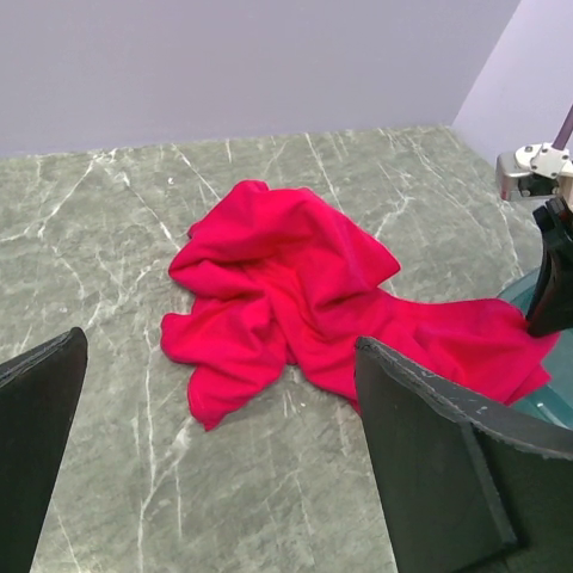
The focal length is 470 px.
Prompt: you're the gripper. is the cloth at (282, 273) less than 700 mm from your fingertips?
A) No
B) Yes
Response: B

